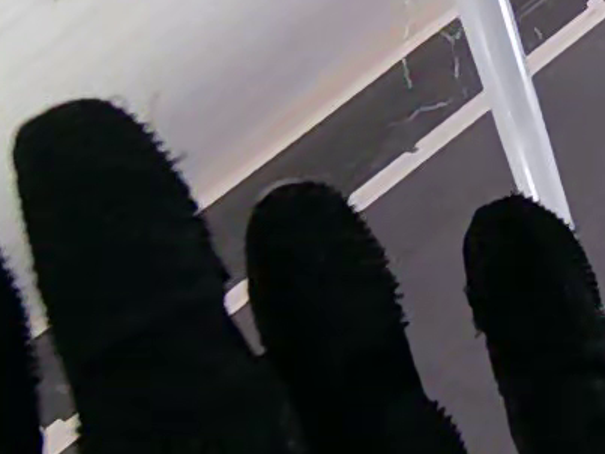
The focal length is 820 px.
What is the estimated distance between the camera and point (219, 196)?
53.9 cm

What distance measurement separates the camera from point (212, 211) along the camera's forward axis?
21.24 inches

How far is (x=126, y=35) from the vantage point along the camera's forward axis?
0.937ft

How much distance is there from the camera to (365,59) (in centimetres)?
52.8

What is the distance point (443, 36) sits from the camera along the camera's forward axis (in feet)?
1.759

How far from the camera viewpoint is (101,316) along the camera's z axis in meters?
0.089

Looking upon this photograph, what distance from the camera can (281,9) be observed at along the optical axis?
36.6 centimetres

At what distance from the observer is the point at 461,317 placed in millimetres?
524

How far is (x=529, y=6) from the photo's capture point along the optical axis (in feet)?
1.754

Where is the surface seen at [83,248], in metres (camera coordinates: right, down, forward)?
(-0.021, 0.002, 0.092)
